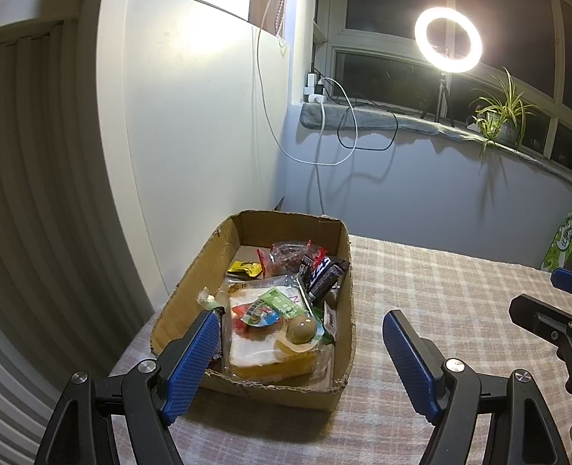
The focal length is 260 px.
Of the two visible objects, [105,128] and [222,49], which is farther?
[222,49]

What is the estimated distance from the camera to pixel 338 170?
2.651ft

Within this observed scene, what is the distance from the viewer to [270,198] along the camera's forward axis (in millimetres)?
753

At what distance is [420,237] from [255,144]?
0.64m

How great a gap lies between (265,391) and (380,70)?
1.58 meters

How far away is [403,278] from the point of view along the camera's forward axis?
35.1 centimetres

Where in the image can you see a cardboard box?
[256, 302]

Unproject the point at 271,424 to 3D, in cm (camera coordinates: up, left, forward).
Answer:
(-16.6, 1.5, 18.0)

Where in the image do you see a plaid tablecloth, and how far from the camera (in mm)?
[431, 302], 309 mm

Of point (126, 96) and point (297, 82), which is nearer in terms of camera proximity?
point (126, 96)

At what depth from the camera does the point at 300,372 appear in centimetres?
20.9

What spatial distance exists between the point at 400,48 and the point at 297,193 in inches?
42.81

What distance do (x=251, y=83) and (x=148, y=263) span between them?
40.5 centimetres

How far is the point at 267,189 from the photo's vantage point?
710 millimetres

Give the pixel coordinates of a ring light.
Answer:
[448, 40]

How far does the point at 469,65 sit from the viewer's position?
0.60 metres

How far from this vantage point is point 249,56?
433 millimetres

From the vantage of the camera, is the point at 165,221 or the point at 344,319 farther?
the point at 165,221

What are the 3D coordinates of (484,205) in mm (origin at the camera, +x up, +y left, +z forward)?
(104, -681, 695)

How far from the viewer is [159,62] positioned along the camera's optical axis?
226 millimetres
